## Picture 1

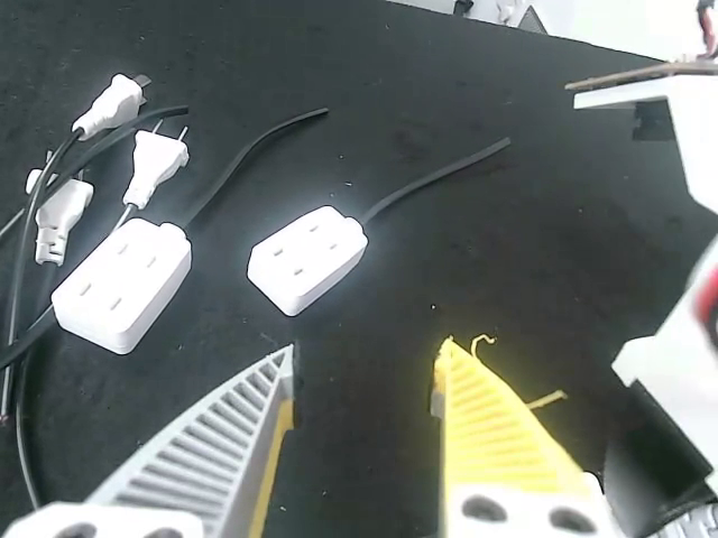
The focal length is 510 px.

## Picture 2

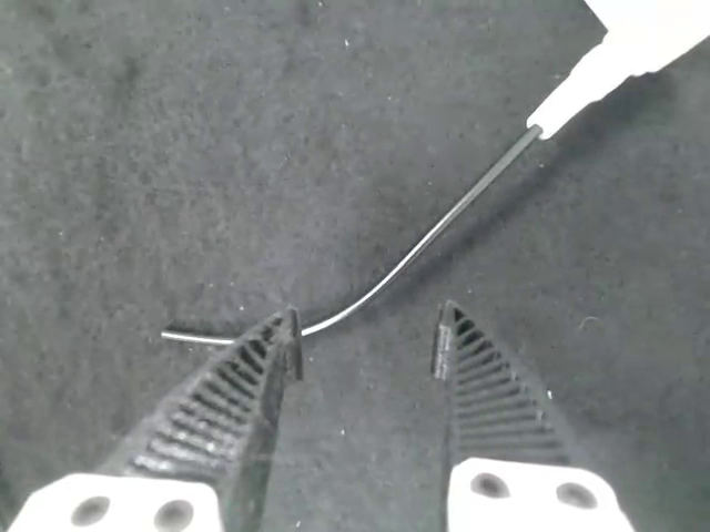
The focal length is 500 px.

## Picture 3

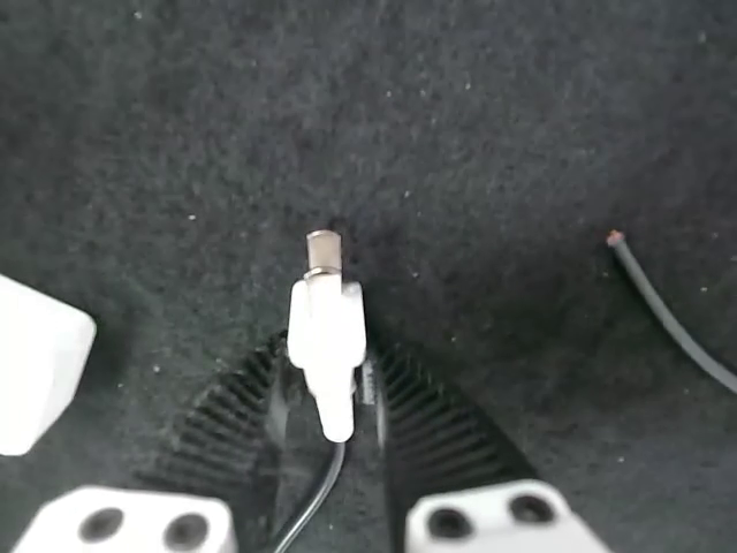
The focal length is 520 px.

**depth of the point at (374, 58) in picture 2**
~150 millimetres

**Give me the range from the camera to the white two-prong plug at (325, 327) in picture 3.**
~104 millimetres

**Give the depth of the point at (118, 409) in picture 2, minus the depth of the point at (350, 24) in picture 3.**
75 millimetres

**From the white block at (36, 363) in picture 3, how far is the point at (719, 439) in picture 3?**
~154 millimetres

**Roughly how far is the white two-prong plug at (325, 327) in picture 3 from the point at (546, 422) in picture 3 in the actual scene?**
~59 millimetres

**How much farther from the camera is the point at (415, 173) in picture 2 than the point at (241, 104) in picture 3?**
57 millimetres

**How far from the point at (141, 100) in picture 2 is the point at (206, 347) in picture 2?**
~80 millimetres

